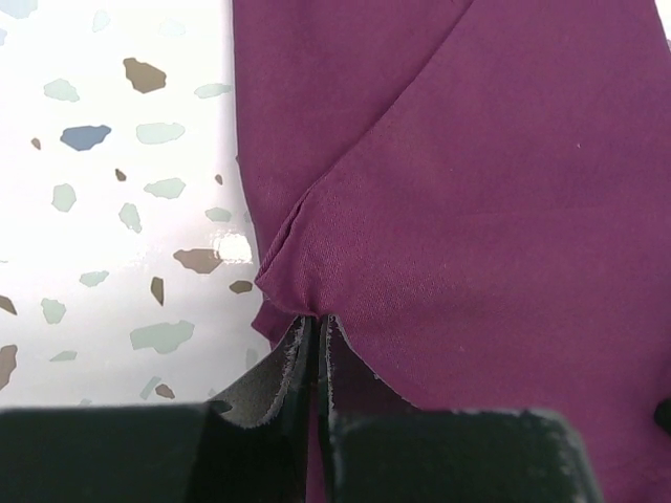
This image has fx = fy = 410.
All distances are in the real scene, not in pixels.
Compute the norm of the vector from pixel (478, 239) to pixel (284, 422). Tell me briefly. That's roughly 16.5 cm.
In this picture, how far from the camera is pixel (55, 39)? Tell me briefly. It's roughly 17.7 cm from the lens.
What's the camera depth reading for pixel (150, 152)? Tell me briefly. It's roughly 18.4 cm from the lens.
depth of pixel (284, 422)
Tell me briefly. 6.0 cm or so.
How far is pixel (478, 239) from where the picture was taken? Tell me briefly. Looks like 20.3 cm.
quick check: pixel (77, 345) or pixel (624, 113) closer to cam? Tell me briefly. Closer: pixel (77, 345)
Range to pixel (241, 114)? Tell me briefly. Around 19.1 cm.
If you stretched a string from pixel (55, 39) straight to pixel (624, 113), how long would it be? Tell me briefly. About 29.6 cm.
